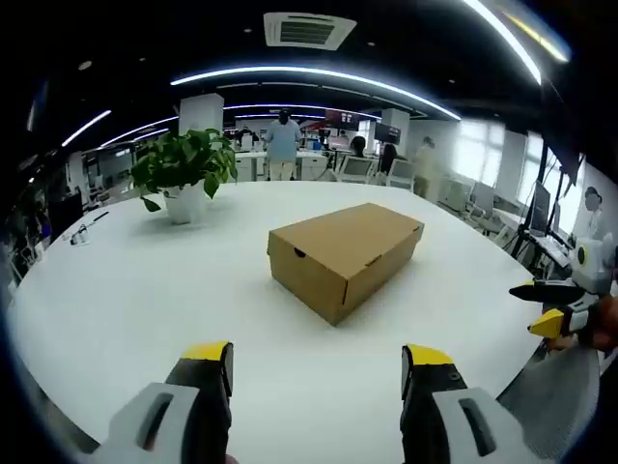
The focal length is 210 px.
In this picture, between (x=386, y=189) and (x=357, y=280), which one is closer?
(x=357, y=280)

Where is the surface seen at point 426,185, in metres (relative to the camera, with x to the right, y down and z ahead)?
(1.862, -1.117, 3.010)

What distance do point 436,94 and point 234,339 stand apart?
5258mm

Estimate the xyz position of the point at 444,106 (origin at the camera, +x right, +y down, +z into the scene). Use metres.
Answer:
(2.970, -3.357, 3.163)

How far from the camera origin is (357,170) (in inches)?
101.71

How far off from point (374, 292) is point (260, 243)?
11.06 inches

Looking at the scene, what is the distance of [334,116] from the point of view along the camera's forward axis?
2662mm

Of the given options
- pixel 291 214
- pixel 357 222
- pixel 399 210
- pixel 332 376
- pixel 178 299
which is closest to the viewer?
pixel 332 376

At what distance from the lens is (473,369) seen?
193mm

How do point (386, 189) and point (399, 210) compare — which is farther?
point (386, 189)

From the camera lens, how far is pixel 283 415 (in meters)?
0.161

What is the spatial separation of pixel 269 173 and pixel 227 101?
12.307 ft

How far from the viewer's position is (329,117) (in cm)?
267.2

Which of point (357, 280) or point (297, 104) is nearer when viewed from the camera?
point (357, 280)

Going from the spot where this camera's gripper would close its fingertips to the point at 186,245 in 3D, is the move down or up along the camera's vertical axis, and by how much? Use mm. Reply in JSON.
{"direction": "up", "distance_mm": 64}

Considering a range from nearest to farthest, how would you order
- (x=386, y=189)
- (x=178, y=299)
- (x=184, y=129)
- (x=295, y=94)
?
1. (x=178, y=299)
2. (x=386, y=189)
3. (x=184, y=129)
4. (x=295, y=94)

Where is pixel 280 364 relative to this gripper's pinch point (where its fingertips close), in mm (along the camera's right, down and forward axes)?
(-43, 89, 93)

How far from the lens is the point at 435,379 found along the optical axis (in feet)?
0.215

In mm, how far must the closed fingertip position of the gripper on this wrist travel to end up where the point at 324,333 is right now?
156

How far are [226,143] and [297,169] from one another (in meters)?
2.568

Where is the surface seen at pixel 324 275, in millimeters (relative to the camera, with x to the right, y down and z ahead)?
(9, 31, 252)

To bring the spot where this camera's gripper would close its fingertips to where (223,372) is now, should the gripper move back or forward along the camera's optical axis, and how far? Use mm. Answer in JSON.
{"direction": "back", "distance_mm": 46}

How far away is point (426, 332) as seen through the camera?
266 millimetres

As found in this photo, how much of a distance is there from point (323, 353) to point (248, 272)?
8.31 inches

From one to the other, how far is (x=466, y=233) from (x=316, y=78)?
14.812 ft

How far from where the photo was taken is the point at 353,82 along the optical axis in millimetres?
3277

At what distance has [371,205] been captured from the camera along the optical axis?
474mm
